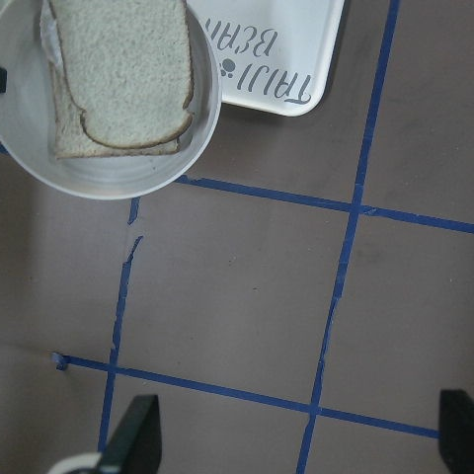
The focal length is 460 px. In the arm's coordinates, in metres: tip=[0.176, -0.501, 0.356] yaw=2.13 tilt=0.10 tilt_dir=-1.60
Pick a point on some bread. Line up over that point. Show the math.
Bread: pixel (125, 48)
Going straight down, the gripper lands at: (301, 270)
Error right in the picture ≈ -0.133 m
Error up in the picture ≈ 0.195 m
Picture right, in the arm's axes = (cos(yaw), sin(yaw)) = (cos(2.13), sin(2.13)) = (-0.531, 0.848)
Picture up, in the arm's axes = (-sin(yaw), cos(yaw)) = (-0.848, -0.531)
Move = error right × picture right + error up × picture up = -0.133 × (-0.531, 0.848) + 0.195 × (-0.848, -0.531) = (-0.095, -0.216) m
New position = tip + move = (0.176, -0.501) + (-0.095, -0.216) = (0.081, -0.717) m
Distance to move = √((-0.095)² + (-0.216)²) = 0.236 m
Lined up already (within 0.02 m)? 0.236 ≥ 0.02, so no
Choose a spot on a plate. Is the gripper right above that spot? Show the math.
Plate: pixel (20, 114)
Going straight down, the gripper lands at: (301, 270)
Error right in the picture ≈ -0.230 m
Error up in the picture ≈ 0.152 m
Picture right, in the arm's axes = (cos(yaw), sin(yaw)) = (cos(2.13), sin(2.13)) = (-0.531, 0.848)
Picture up, in the arm's axes = (-sin(yaw), cos(yaw)) = (-0.848, -0.531)
Move = error right × picture right + error up × picture up = -0.230 × (-0.531, 0.848) + 0.152 × (-0.848, -0.531) = (-0.007, -0.276) m
New position = tip + move = (0.176, -0.501) + (-0.007, -0.276) = (0.169, -0.777) m
Distance to move = √((-0.007)² + (-0.276)²) = 0.276 m
Lined up (within 0.02 m)? 0.276 ≥ 0.02, so no
